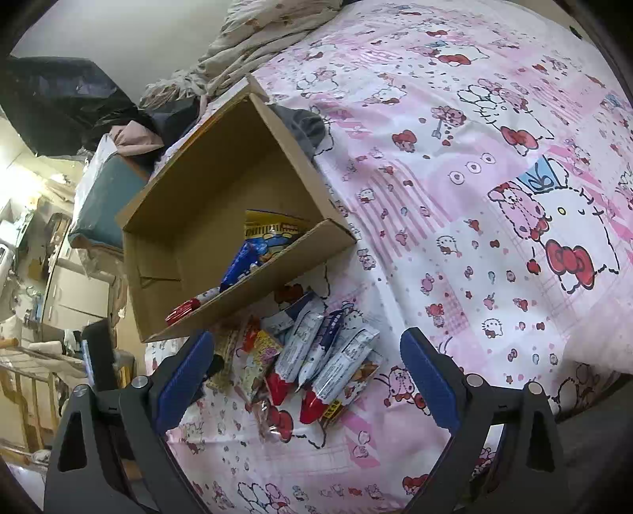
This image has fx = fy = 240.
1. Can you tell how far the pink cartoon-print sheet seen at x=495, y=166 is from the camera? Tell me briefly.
Looking through the camera, the pink cartoon-print sheet seen at x=495, y=166 is about 0.170 m away.
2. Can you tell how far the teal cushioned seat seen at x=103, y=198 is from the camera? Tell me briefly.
Looking through the camera, the teal cushioned seat seen at x=103, y=198 is about 0.541 m away.
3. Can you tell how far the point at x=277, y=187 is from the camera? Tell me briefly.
Looking through the camera, the point at x=277, y=187 is about 0.300 m away.
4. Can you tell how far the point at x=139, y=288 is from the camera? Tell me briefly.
Looking through the camera, the point at x=139, y=288 is about 0.285 m away.
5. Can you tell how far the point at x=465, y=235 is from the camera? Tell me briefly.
Looking through the camera, the point at x=465, y=235 is about 0.179 m away.
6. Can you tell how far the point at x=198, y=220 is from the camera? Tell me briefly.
Looking through the camera, the point at x=198, y=220 is about 0.361 m away.
